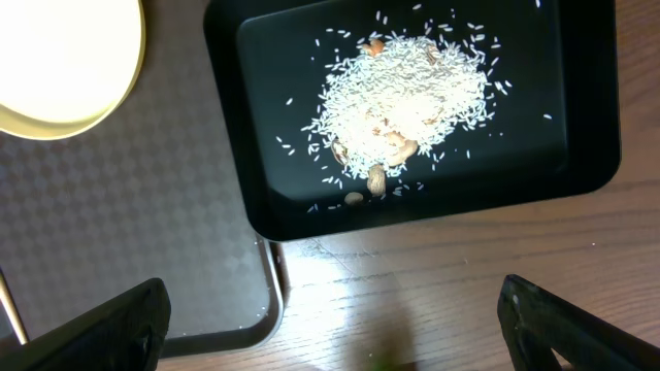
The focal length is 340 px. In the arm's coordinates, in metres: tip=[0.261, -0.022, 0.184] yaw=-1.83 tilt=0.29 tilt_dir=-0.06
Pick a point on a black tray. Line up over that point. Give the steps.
Black tray: at (541, 159)
Spot straight below the gripper: (341, 191)
Error right in the image ≈ 0.163 m
Error up in the image ≈ 0.030 m
Image right, in the arm's axes = (cos(yaw), sin(yaw)) = (cos(-1.83), sin(-1.83)) = (-0.256, -0.967)
Image up, in the arm's axes = (-sin(yaw), cos(yaw)) = (0.967, -0.256)
Move = error right × image right + error up × image up = 0.163 × (-0.256, -0.967) + 0.030 × (0.967, -0.256) = (-0.013, -0.165) m
Goal = tip + move = (0.261, -0.022) + (-0.013, -0.165) = (0.248, -0.187) m
Length of the move = √((-0.013)² + (-0.165)²) = 0.166 m
Already lined up (within 0.02 m)? 0.166 ≥ 0.02, so no
